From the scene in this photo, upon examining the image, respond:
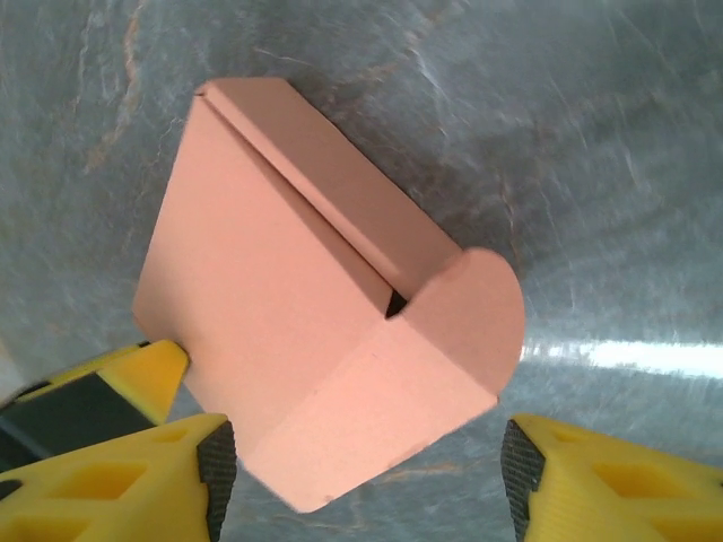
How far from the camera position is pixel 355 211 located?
0.473 feet

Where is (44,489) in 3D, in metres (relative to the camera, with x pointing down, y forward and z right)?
(0.031, 0.062, -0.045)

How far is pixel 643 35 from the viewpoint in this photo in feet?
0.384

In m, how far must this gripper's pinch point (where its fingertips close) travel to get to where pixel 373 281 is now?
0.054

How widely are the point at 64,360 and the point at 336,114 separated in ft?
1.392

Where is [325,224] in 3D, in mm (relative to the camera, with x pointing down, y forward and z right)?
(-14, 142, -13)

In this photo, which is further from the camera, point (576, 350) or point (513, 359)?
point (576, 350)

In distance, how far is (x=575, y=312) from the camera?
0.512ft

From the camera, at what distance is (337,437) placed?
0.554ft

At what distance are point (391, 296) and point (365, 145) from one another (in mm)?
67

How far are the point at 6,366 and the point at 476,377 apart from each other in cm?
66.1

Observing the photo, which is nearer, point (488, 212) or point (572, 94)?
point (572, 94)

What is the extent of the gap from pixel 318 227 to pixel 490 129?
0.066 meters

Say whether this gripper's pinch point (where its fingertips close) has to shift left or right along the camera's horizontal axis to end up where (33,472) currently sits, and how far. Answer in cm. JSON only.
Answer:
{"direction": "left", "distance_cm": 5.0}

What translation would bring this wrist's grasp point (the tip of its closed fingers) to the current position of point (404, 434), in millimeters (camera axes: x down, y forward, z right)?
(21, 56, 13)

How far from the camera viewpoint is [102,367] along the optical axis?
7.06 inches

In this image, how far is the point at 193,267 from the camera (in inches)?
7.34

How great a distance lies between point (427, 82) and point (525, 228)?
0.199ft

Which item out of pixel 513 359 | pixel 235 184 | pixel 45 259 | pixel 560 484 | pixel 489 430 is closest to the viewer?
pixel 560 484

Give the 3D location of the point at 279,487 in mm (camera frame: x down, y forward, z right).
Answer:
(107, 213, -42)

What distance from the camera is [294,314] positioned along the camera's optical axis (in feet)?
0.512

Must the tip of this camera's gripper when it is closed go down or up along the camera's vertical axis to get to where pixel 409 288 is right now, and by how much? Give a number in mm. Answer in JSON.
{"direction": "up", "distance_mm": 29}

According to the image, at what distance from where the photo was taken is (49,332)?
0.431 metres

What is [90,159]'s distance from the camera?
27.5 centimetres

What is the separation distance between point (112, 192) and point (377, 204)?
206 mm

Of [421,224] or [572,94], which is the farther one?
[421,224]

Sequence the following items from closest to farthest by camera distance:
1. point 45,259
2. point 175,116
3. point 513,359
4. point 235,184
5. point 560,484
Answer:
point 560,484 < point 513,359 < point 235,184 < point 175,116 < point 45,259
